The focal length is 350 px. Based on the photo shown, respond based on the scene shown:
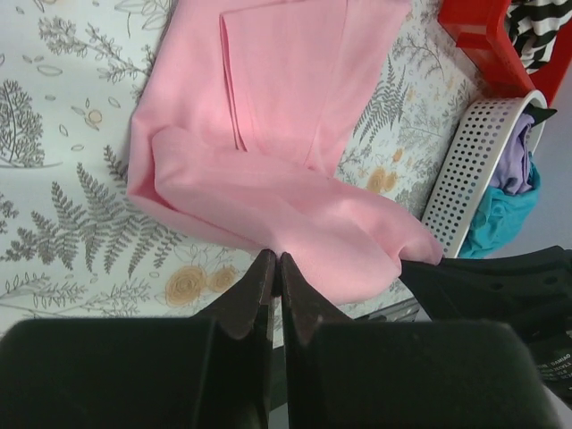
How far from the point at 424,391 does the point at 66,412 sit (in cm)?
2.9

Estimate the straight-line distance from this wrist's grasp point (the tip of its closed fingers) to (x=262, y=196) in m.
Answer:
0.10

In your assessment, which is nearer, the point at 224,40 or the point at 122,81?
the point at 122,81

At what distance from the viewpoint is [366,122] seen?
40.7 centimetres

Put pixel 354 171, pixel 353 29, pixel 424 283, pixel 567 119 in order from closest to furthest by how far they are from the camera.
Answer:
pixel 424 283 → pixel 353 29 → pixel 354 171 → pixel 567 119

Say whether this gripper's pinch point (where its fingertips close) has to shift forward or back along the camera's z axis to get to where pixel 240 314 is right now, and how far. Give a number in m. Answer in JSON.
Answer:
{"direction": "back", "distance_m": 0.069}

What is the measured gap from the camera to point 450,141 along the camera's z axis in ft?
1.97

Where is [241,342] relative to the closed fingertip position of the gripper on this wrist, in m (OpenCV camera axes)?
(-0.003, -0.003, -0.108)

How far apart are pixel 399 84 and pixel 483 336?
0.45m

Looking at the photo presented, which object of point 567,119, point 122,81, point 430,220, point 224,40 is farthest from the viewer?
point 567,119

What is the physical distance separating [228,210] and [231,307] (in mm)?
122

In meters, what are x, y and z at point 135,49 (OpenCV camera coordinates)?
(-0.087, -0.101, 0.209)

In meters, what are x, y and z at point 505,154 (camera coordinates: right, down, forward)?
(0.351, -0.099, 0.538)

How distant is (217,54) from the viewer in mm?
244

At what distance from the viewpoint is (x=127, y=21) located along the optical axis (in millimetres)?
201

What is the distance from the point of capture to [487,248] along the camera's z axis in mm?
617

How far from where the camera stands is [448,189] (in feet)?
1.93

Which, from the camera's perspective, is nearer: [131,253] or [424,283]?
[131,253]

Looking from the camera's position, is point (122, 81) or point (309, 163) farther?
point (309, 163)

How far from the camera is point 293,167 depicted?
28.2 cm

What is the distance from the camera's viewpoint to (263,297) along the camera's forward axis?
94mm

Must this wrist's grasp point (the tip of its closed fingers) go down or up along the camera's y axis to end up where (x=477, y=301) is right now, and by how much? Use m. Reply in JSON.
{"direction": "down", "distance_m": 0.046}

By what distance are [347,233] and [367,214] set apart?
3.4 cm

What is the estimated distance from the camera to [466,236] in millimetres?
561

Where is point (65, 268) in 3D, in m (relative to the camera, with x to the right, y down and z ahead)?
(-0.141, 0.034, 0.230)

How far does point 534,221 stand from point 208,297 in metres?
0.69

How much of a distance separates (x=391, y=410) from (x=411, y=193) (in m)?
0.58
